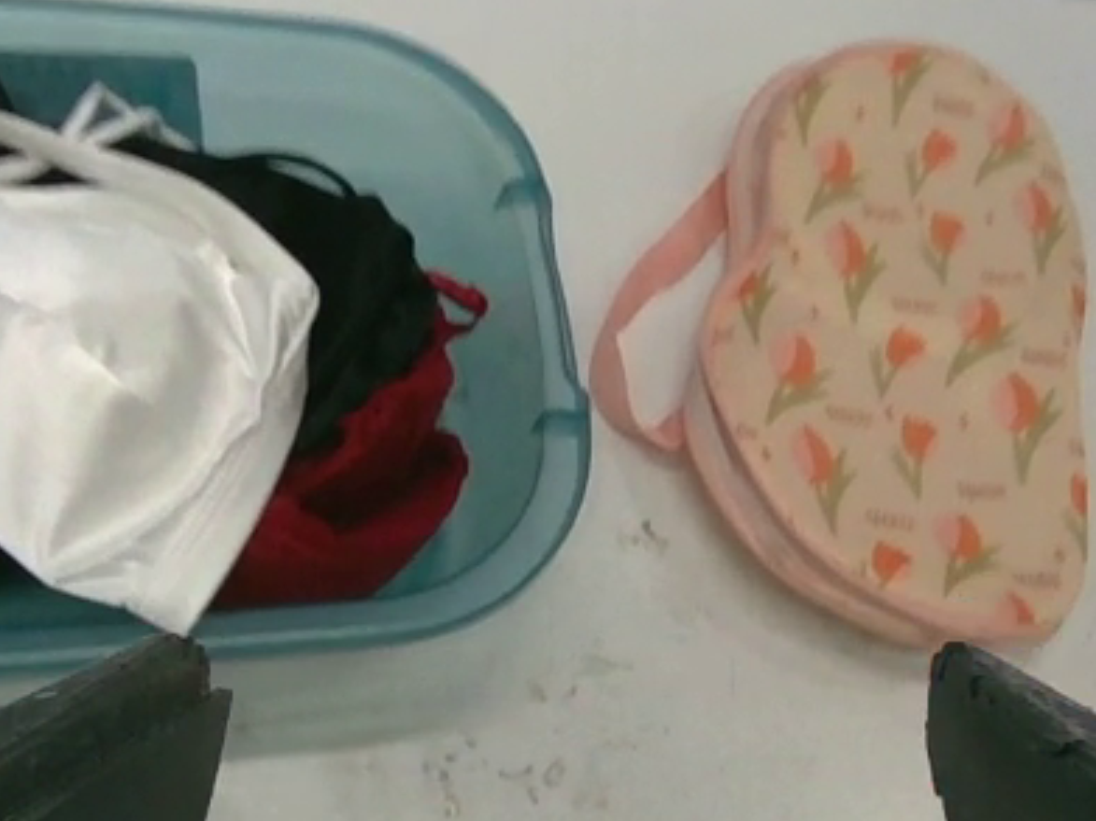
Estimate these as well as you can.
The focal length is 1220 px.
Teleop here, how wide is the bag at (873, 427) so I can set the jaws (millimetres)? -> 210 millimetres
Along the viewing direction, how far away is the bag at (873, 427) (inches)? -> 20.3 inches
